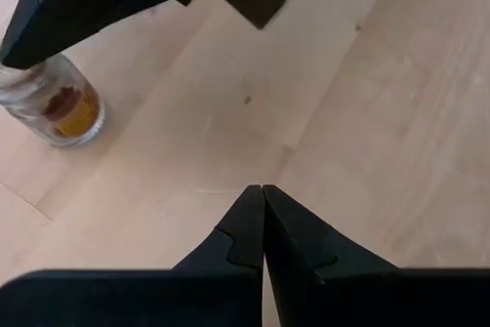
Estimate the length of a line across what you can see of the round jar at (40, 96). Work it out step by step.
Real span: about 3.7 cm
Endpoints: (22, 121), (68, 60)
Apparent span = sqrt((68 - 22)^2 + (121 - 60)^2) = 76 px
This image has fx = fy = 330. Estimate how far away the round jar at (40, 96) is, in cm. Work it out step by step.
Depth = focal length * real span / apparent span = 330 * 3.7 / 76 = 16.1 cm
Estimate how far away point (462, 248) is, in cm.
14.6
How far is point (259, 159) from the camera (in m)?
0.175
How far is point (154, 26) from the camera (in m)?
0.225
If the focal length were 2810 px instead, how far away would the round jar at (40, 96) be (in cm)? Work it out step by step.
Depth = focal length * real span / apparent span = 2810 * 3.7 / 76 = 136.8 cm
